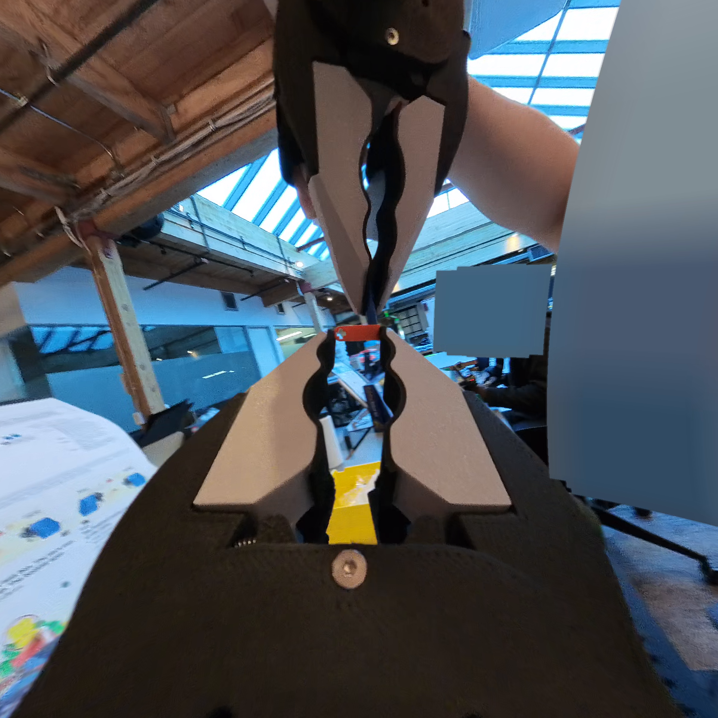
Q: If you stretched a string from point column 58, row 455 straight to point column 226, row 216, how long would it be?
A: Roughly 548.1 cm
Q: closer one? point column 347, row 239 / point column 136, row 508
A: Point column 136, row 508
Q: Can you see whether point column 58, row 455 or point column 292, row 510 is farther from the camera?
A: Point column 58, row 455
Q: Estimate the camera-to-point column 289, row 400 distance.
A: Roughly 9.1 cm
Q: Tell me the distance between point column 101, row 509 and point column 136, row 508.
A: Roughly 54.3 cm
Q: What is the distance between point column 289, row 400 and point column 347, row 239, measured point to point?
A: Roughly 8.3 cm
